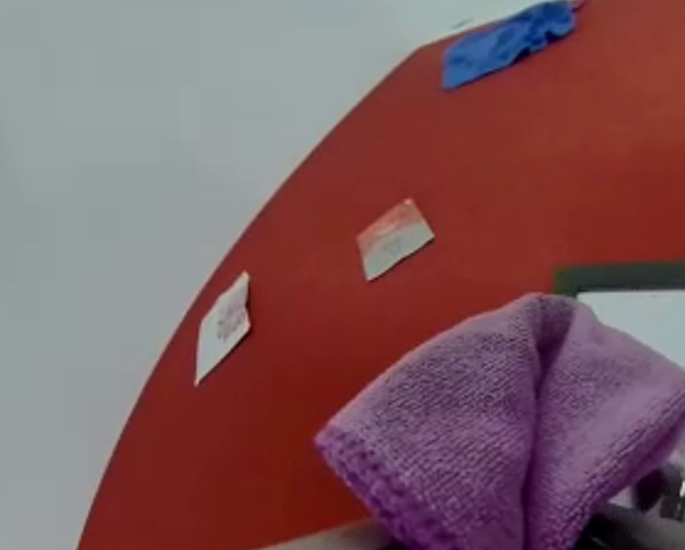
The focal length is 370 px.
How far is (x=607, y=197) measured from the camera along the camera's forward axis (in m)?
0.192

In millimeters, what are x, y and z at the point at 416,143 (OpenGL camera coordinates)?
(76, 151, -421)

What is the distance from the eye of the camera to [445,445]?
73 mm

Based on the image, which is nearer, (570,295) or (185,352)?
(570,295)

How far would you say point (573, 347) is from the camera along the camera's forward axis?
0.309 ft

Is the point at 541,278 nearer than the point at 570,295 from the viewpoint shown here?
No

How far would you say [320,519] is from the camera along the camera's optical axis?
18.5 cm

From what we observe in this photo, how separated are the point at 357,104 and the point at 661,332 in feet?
2.351

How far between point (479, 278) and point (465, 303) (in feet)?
0.064

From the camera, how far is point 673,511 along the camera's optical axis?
72 millimetres

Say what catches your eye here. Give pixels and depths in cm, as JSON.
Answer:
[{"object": "cloth", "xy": [519, 430], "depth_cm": 7.7}]

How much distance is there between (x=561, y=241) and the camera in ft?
0.635

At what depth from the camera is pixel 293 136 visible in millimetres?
644

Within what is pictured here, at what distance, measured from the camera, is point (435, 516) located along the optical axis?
0.203 feet

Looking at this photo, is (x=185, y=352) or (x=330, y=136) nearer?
(x=185, y=352)

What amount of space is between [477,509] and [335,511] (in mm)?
144

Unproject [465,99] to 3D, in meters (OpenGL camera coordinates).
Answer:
(0.138, 0.227, -0.441)

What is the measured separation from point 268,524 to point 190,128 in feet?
1.639
